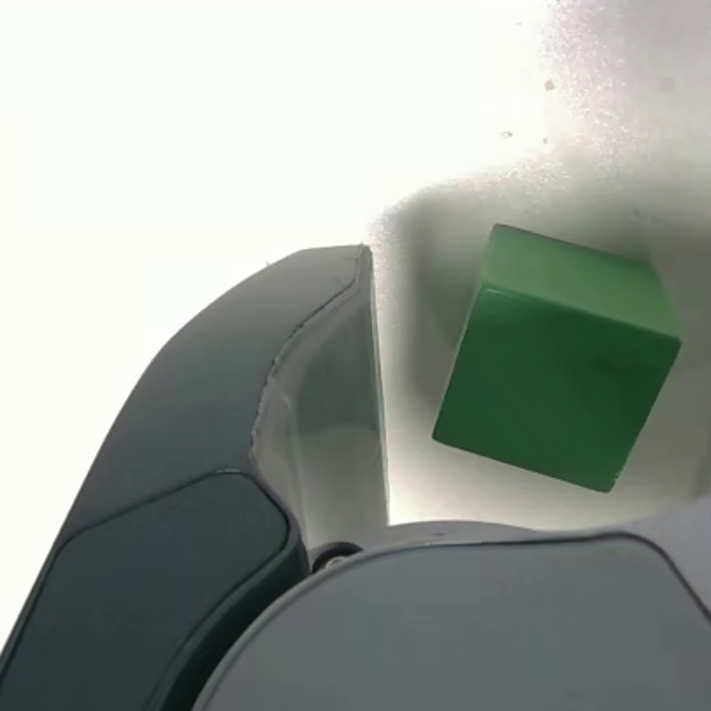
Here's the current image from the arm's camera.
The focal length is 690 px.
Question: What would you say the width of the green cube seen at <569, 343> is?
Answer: 1.5 inches

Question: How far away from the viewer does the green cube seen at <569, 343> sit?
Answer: 5.3 inches

